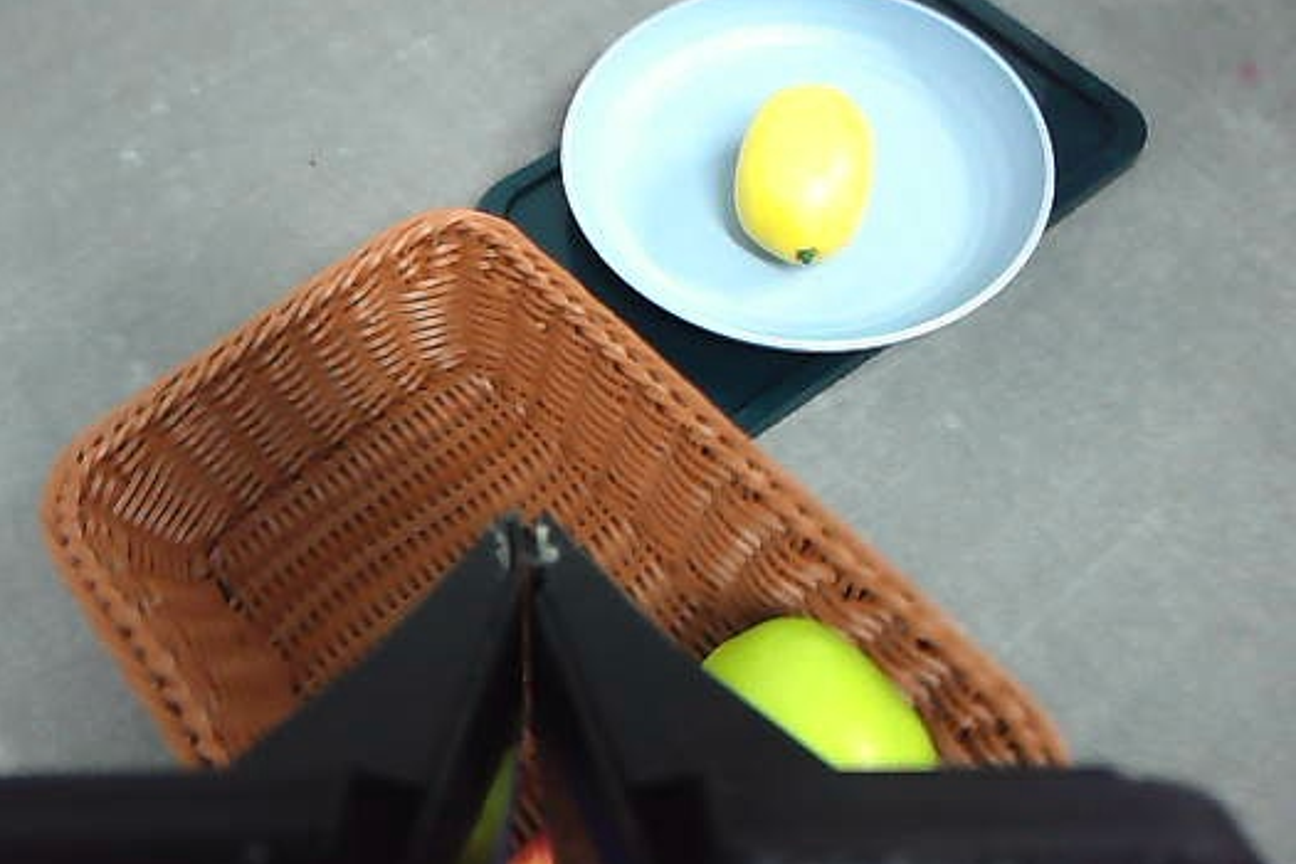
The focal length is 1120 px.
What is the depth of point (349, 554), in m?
0.417
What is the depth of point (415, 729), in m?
0.084
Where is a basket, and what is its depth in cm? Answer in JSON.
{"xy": [386, 448], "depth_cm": 44.0}
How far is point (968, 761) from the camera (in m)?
0.321
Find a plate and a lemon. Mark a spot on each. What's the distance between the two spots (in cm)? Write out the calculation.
Plate: pixel (667, 129), depth ≈ 51.7 cm
Lemon: pixel (805, 171), depth ≈ 43.8 cm
Offset across the image ≈ 5.3 cm
Depth offset = 51.7 - 43.8 = 7.9 cm
Total distance = √(offset across the image² + depth offset²) = √(5.3² + 7.9²) = 9.5 cm
